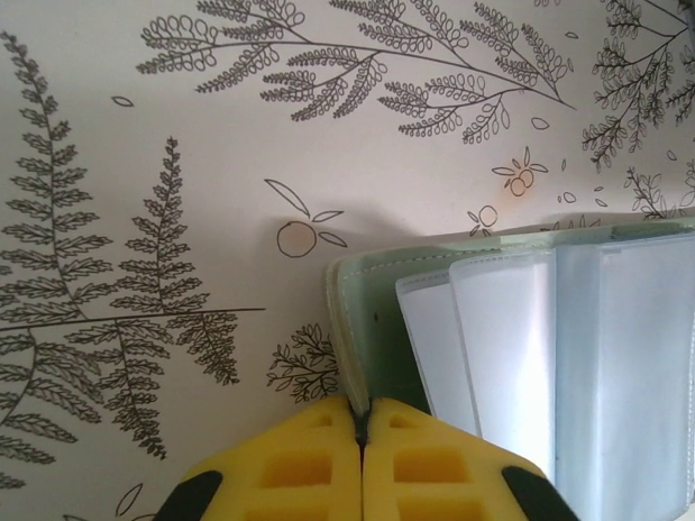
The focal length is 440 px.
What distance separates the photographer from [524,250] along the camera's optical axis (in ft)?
0.39

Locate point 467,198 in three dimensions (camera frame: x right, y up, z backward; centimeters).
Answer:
(3.1, 1.6, -11.1)

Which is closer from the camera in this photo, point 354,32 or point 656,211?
point 354,32

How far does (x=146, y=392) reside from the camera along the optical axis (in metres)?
0.08

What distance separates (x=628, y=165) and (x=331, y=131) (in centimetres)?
10.1

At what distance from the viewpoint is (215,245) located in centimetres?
8.7

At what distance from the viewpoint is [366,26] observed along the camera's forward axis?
3.77 inches

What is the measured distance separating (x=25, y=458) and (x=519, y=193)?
4.85 inches

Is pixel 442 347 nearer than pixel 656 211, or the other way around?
pixel 442 347

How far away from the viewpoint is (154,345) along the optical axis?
0.275ft

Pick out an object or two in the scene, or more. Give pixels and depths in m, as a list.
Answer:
- open card holder [365,289]: 0.099 m

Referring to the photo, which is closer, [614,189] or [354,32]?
[354,32]

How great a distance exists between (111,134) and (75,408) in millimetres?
50

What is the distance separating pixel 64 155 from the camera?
0.07 meters

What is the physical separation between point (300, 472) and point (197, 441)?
36 millimetres

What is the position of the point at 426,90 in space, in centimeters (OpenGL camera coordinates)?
(1.9, 4.0, -10.3)

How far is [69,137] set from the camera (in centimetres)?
7.5

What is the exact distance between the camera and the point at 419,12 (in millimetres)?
101
